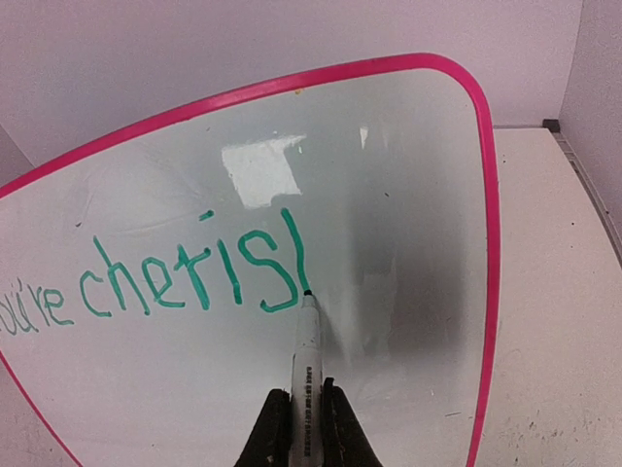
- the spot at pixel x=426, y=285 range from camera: 0.13 metres
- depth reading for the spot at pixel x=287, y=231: 0.13 metres
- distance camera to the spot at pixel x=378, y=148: 0.12 metres
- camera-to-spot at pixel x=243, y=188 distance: 0.13 metres
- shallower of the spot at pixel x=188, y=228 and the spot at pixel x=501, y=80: the spot at pixel x=188, y=228
